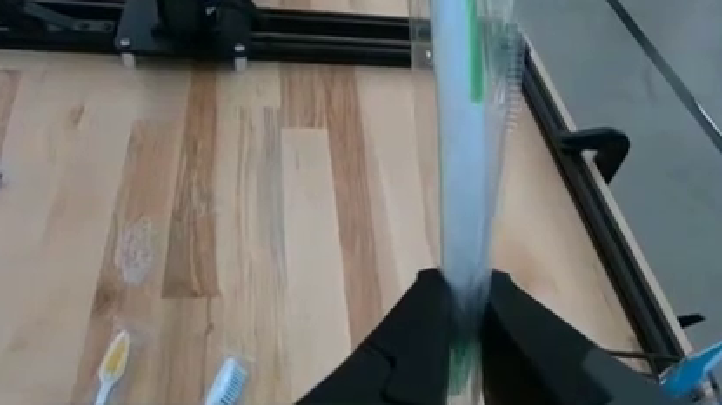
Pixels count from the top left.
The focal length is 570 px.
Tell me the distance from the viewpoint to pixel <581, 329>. Close to 43.3 centimeters.
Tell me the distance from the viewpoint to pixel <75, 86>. Close to 54.4 centimeters.
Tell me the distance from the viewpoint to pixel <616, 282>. Close to 46.2 centimeters.
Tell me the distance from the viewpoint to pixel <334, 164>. Close to 51.9 centimeters.
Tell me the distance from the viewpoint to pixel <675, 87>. Close to 221.5 centimeters.
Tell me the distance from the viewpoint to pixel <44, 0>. Close to 59.5 centimeters.
